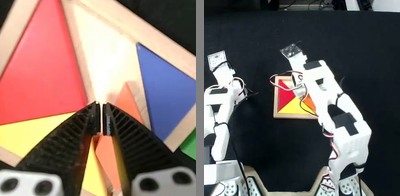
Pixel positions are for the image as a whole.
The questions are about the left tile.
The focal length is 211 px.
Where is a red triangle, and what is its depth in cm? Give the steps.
Pixel: (38, 75)
Edges: (12, 55), (85, 93)
Span in the image = sqrt((85 - 12)^2 + (93 - 55)^2) = 82 px
Actual span ≈ 4.7 cm
Depth = focal length * actual span / span in the image = 211 * 4.7 / 82 = 12.1 cm
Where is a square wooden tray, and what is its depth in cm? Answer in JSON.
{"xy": [180, 56], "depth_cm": 11.9}
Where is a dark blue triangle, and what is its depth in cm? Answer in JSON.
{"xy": [166, 89], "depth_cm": 12.6}
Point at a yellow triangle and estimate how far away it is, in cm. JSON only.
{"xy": [20, 133], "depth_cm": 13.6}
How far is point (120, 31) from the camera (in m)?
0.120
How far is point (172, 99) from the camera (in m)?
0.127
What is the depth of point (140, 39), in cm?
11.7
